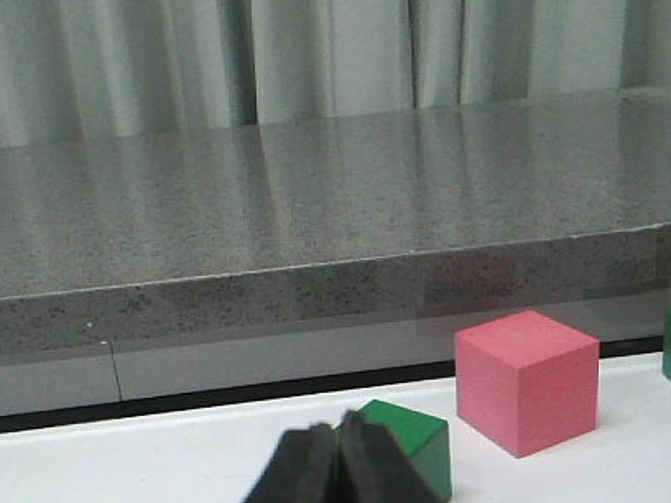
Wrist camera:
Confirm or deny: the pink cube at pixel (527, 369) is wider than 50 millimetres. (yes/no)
yes
